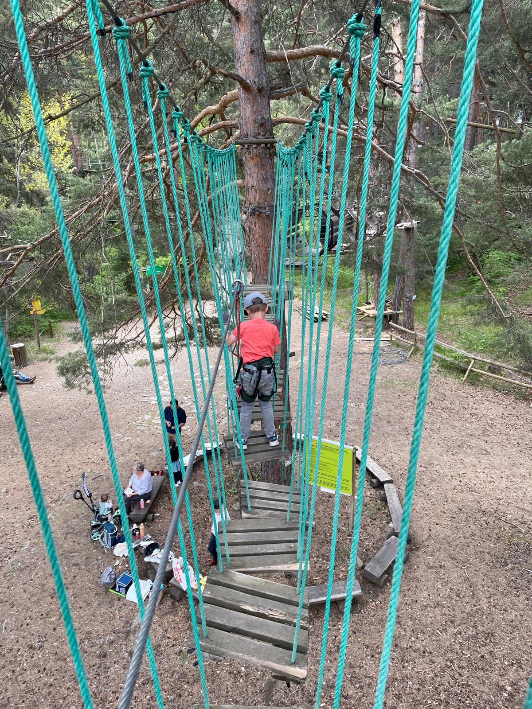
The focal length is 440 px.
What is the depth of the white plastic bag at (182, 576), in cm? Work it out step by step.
Endpoints: (177, 558), (185, 590)
Physical size ≈ 26.3 cm
Size in pixels = √((185 - 177)² + (590 - 558)²) = 33 px
Distance = focal length × physical size / size in pixels = 440 × 26.3 / 33 = 350.7 cm
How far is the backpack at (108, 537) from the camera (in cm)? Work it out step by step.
Endpoints: (109, 521), (109, 548)
Physical size ≈ 26.1 cm
Size in pixels = 548 - 521 = 27 px
Distance = focal length × physical size / size in pixels = 440 × 26.1 / 27 = 425.3 cm
